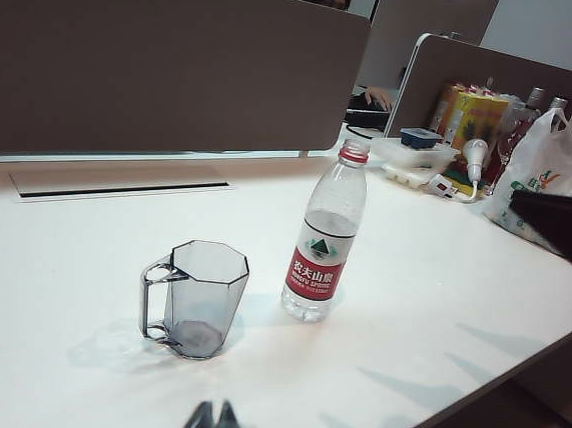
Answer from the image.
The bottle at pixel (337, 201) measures 6.0 cm across.
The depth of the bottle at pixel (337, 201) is 49.7 cm.
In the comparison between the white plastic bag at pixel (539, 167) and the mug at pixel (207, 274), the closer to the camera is the mug.
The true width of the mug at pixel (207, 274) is 10.4 cm.
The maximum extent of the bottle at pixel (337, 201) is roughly 22.9 cm.
